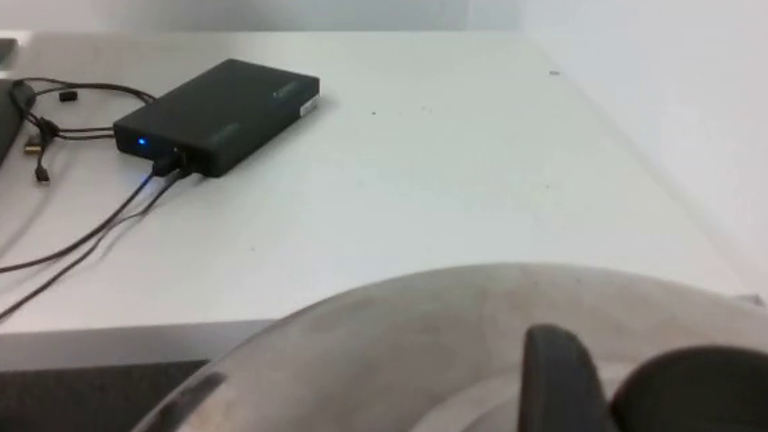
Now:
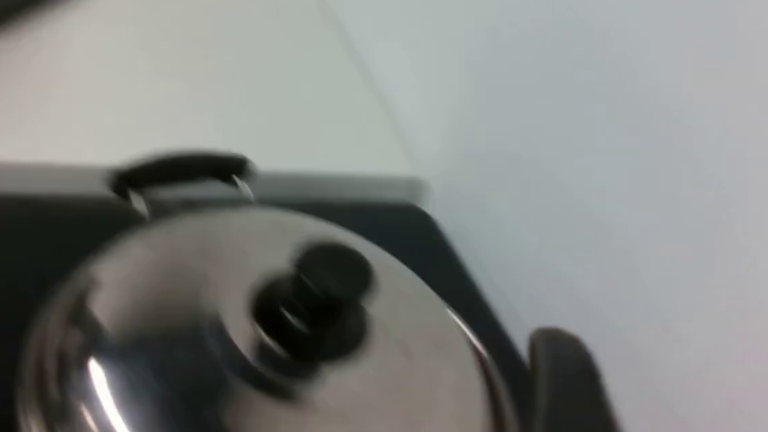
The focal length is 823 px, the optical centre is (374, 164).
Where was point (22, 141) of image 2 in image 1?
[248, 286]
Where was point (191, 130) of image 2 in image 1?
[433, 252]
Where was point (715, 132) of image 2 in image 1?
out of view
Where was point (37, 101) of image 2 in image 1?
[264, 238]
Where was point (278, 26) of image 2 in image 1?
[520, 120]
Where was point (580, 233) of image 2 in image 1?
out of view
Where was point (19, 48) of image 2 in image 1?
[245, 182]
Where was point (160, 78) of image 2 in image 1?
[393, 196]
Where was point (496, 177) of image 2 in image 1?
out of view
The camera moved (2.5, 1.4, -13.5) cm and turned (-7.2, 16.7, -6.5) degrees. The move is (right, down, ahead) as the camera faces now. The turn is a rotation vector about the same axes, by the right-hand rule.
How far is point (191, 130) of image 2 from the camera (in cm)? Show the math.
Match in image 1: (433, 252)
Lens distortion: small
Corrected for the turn = (433, 252) rotated by (7.2, -16.7, 6.5) degrees = (186, 141)
Parallax in y = 141 - 130 = 11 px
Pixels from centre = 141 - 164 = -23 px
Depth = (focal length × move down - pixels from centre × move ahead) / parallax = (823 × 1.4 - (-23) × (-13.5)) / 11 = (1152.2 - 310.5) / 11 = 841.7 / 11 = 76.5 cm
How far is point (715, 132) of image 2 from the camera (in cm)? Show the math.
Match in image 1: out of view, so can't triangulate
Depth ≈ 51.4 cm
